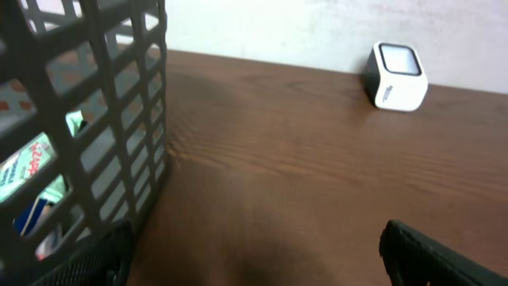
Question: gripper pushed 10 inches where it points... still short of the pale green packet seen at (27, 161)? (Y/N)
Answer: N

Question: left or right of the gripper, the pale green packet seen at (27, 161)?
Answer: That's left.

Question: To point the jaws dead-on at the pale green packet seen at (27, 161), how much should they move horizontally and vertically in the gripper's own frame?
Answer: Go 7.8 inches to the left and 1.6 inches down.

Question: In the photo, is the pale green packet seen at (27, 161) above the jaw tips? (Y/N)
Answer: Y.

